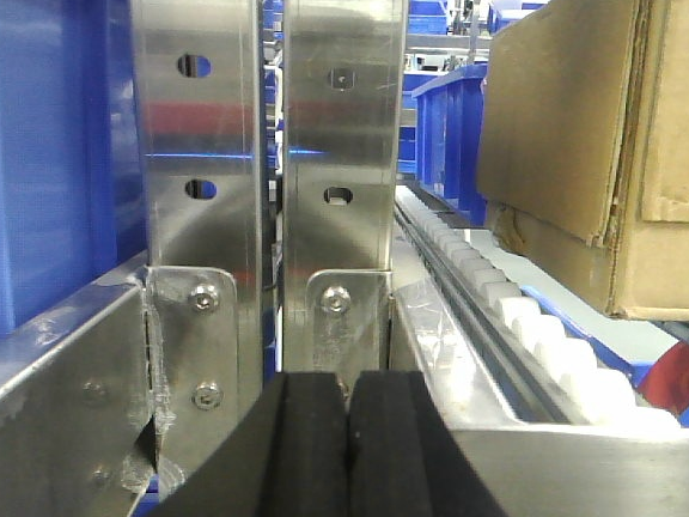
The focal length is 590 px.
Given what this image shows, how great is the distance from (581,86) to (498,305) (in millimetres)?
140

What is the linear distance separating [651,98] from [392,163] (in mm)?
138

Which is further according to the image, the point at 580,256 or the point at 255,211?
the point at 580,256

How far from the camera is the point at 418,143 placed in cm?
120.3

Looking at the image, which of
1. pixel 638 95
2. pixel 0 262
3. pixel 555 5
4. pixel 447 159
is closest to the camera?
pixel 0 262

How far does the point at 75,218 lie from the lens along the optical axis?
0.265 meters

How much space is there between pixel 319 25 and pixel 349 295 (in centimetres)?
10.8

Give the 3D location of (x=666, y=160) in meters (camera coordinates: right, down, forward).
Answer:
(0.151, -0.046, 0.281)

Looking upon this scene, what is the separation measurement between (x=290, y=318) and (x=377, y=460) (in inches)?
7.11

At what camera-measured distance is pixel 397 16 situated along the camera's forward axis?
22.1 cm

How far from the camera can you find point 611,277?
0.309 metres

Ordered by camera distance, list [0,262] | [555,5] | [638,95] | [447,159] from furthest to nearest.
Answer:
1. [447,159]
2. [555,5]
3. [638,95]
4. [0,262]

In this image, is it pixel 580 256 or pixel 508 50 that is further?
pixel 508 50

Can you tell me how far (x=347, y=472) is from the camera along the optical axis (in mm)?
80

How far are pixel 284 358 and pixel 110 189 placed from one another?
11.7 cm

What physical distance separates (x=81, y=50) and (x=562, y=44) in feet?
0.927

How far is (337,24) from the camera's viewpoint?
8.63 inches

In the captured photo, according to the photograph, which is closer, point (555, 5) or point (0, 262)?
point (0, 262)

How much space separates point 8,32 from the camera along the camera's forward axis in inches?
7.53

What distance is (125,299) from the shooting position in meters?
0.238

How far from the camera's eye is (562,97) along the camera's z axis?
36.4 centimetres

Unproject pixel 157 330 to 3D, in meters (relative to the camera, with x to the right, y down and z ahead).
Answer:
(-0.081, 0.031, 0.258)

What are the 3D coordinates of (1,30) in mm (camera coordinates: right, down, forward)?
(-108, -72, 185)
